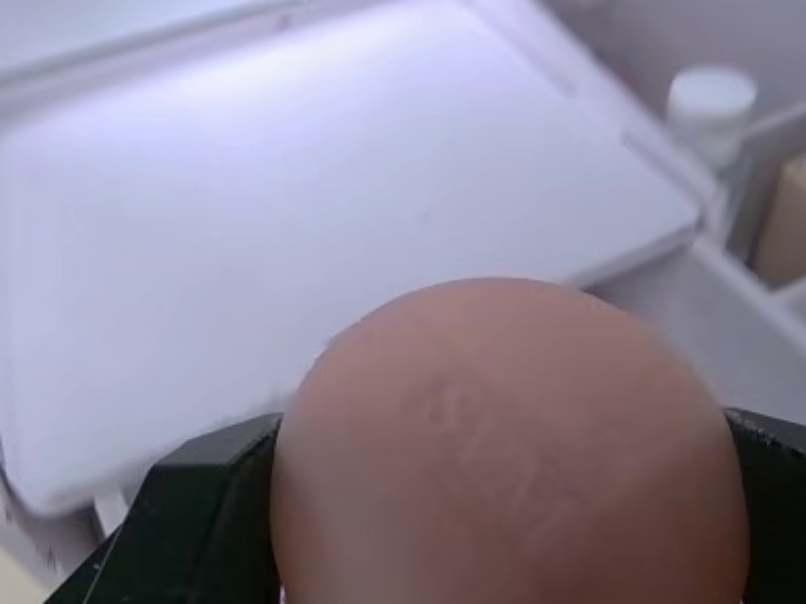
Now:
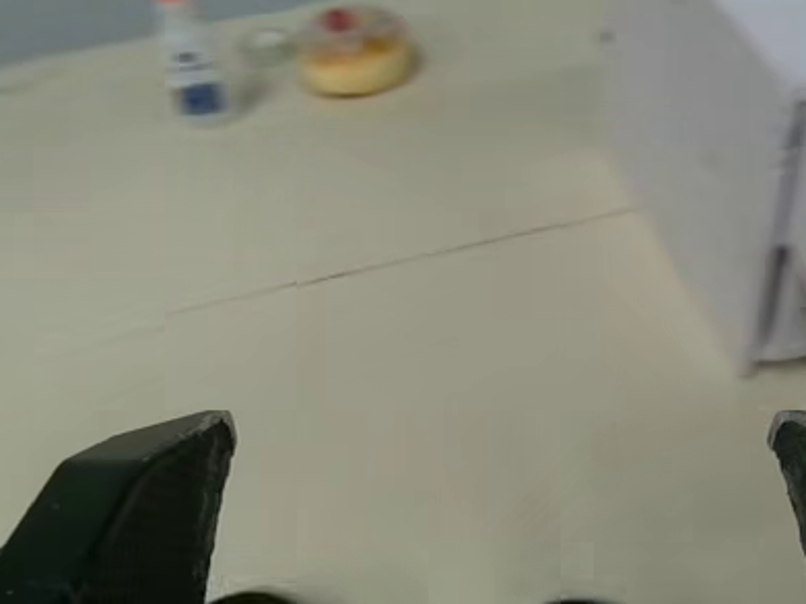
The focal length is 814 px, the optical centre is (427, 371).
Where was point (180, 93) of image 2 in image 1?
out of view
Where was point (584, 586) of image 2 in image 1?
out of view
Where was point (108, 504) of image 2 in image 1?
on the gripper
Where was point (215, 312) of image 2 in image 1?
out of view
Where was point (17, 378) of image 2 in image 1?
out of view
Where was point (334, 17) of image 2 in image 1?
out of view
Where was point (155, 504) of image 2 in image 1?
on the gripper
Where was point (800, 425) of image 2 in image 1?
on the gripper
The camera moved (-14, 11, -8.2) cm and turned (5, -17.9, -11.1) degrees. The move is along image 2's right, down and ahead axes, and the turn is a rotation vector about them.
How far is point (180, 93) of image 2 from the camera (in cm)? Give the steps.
Match in image 1: out of view, so can't triangulate
Depth ≈ 52.8 cm
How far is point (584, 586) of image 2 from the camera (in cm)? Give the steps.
Match in image 1: out of view, so can't triangulate
Depth ≈ 26.1 cm
